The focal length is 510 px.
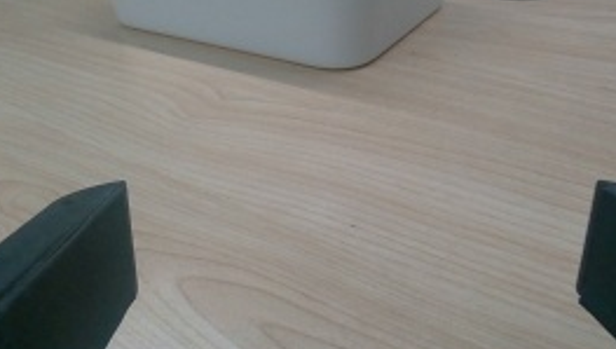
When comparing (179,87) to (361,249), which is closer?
(361,249)

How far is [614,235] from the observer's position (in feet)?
0.279

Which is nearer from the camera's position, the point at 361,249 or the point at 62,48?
the point at 361,249

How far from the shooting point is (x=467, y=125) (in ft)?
0.842

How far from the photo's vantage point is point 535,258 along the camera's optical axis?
0.182 m

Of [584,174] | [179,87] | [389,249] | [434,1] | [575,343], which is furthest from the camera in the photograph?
[434,1]

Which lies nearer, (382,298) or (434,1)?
(382,298)

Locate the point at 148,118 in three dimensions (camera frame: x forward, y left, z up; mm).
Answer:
(288, 90, 32)

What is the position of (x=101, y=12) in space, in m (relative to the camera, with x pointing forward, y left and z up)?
(0.452, 0.183, 0.144)

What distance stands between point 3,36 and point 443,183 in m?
0.390

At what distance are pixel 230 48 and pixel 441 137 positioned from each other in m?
0.175

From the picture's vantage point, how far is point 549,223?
0.196m

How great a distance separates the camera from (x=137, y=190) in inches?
9.25

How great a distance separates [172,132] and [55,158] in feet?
0.197

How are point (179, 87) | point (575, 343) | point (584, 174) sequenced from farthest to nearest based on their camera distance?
1. point (179, 87)
2. point (584, 174)
3. point (575, 343)

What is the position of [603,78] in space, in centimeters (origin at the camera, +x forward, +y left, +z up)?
(28.7, -16.8, 5.5)

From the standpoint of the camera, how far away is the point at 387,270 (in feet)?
0.603

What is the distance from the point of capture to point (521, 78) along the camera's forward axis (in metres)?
0.294

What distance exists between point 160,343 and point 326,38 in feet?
0.669

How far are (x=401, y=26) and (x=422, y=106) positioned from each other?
0.296ft

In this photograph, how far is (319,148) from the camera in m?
0.250

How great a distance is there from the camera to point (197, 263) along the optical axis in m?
0.194

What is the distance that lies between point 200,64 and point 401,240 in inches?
8.28
